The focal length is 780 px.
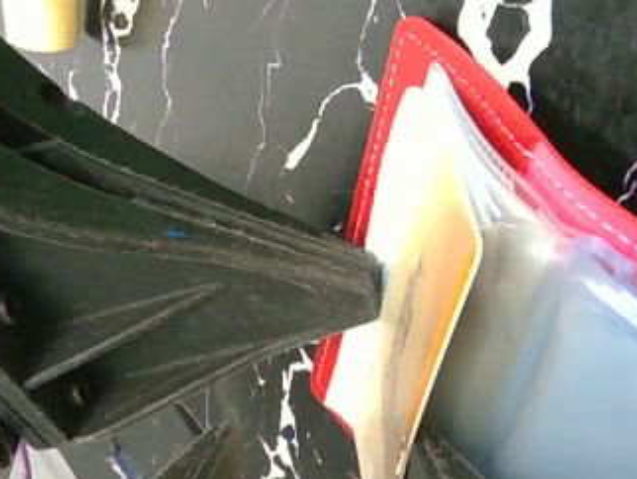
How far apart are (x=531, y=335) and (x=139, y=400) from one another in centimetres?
9.8

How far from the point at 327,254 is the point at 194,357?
0.134 ft

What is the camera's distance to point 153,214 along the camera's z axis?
0.513ft

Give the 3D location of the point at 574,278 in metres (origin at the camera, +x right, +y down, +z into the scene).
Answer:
(0.039, 0.006, 0.116)

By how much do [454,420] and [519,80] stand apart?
0.064 m

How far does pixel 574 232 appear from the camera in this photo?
0.403 ft

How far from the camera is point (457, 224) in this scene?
12.9cm

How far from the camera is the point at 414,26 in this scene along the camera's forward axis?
0.164 m

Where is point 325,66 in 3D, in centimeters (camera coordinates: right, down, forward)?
(0.2, -4.1, 19.2)

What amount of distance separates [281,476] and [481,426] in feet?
0.411

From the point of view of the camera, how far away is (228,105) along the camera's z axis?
229mm

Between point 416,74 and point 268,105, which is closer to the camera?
point 416,74

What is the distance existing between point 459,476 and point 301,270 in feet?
0.217

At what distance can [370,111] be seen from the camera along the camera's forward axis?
181 millimetres

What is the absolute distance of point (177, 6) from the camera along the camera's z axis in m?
0.242

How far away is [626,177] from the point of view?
13.3cm

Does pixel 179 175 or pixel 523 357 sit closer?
pixel 523 357

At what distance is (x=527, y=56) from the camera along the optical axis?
146 millimetres

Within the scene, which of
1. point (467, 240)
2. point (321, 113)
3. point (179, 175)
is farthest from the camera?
point (321, 113)

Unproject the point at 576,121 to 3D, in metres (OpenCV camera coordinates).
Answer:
(0.045, -0.020, 0.139)

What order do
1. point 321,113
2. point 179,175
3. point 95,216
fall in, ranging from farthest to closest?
point 321,113 → point 179,175 → point 95,216

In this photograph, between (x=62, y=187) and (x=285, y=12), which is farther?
(x=285, y=12)
